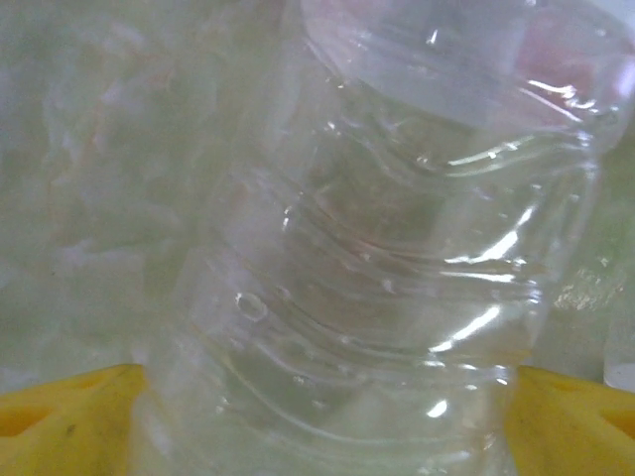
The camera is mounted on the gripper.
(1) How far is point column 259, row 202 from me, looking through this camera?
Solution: approx. 111 millimetres
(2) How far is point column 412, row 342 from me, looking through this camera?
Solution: approx. 116 millimetres
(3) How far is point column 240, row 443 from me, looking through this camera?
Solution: approx. 116 millimetres
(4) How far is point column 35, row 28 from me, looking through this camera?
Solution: approx. 105 millimetres
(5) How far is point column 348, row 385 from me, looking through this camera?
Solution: approx. 116 millimetres
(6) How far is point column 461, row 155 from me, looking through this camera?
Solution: approx. 112 millimetres
